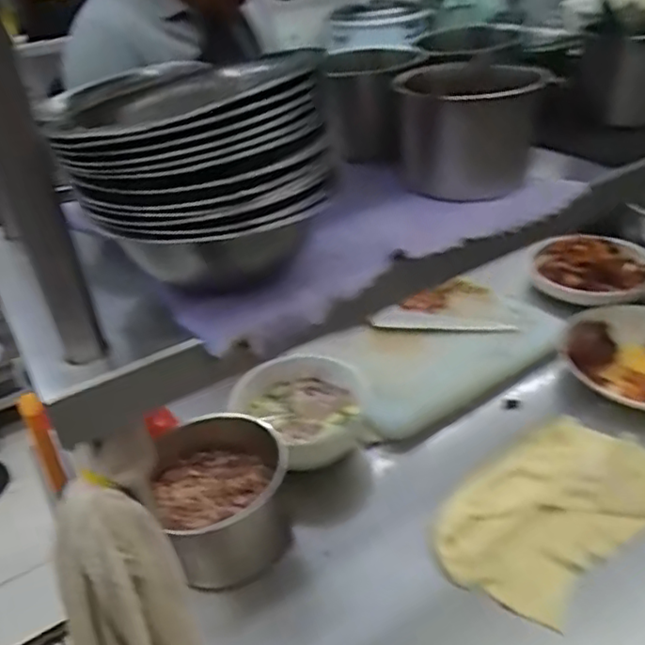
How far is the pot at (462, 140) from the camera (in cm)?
56.3
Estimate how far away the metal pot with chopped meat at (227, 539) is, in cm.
73.6
